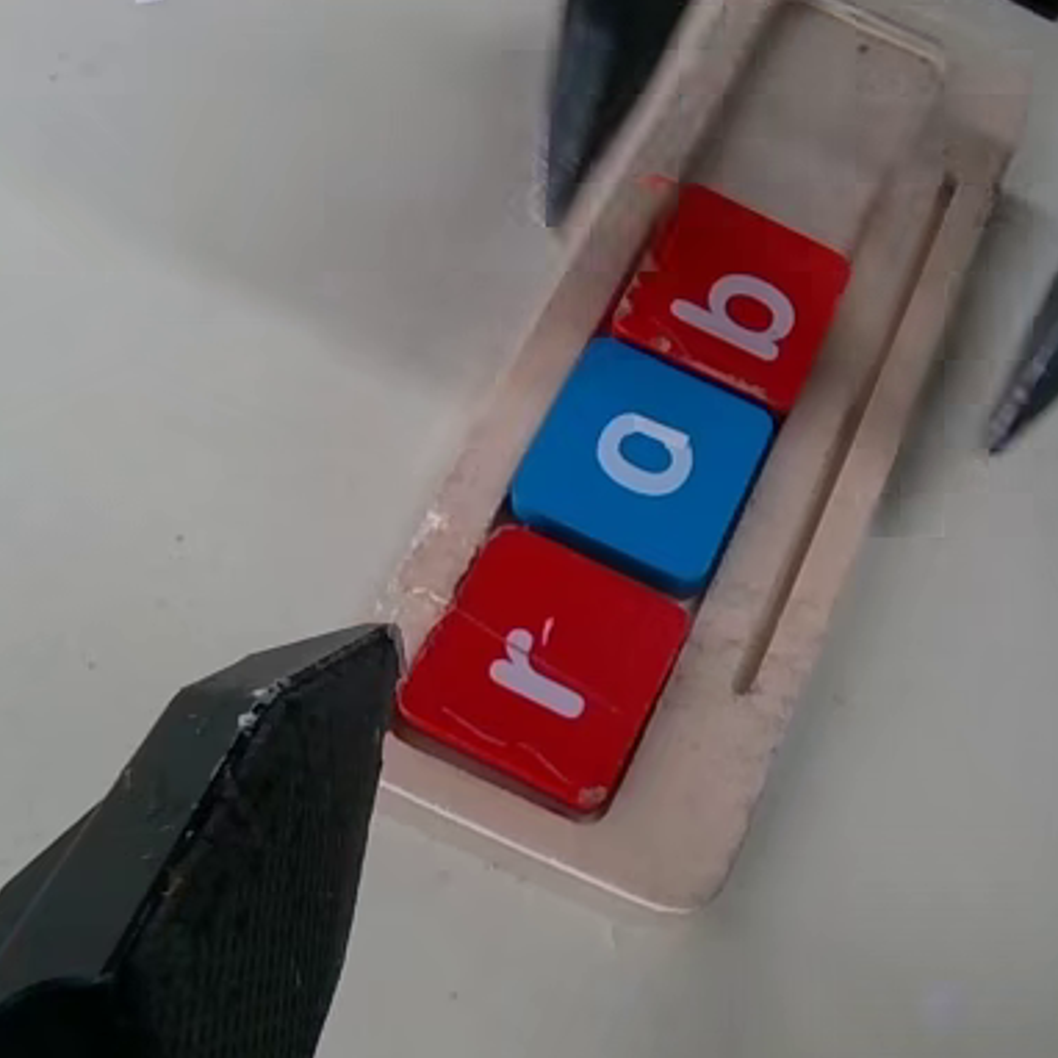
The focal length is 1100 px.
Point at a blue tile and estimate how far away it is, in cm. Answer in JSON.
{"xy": [638, 472], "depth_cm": 16.1}
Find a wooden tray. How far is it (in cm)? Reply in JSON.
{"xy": [793, 103], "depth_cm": 19.5}
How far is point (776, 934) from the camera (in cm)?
15.1
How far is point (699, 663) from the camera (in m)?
0.158
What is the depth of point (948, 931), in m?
0.154
